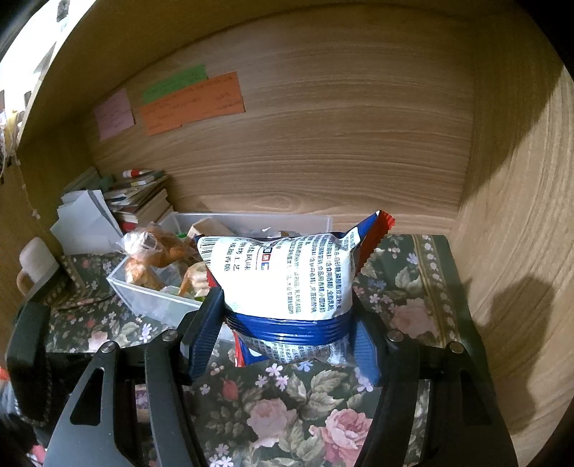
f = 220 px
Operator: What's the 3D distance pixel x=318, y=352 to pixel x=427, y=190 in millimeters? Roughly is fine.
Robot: Approx. 282mm
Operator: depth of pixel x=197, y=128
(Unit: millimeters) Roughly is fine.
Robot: Approx. 299mm
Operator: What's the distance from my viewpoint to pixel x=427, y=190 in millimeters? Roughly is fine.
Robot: Approx. 258mm
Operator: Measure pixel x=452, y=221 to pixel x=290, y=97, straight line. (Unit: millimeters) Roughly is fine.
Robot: Approx. 294mm
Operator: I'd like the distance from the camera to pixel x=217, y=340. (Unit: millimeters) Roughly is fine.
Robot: Approx. 219mm
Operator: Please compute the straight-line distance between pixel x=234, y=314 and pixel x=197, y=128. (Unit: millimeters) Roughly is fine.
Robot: Approx. 309mm
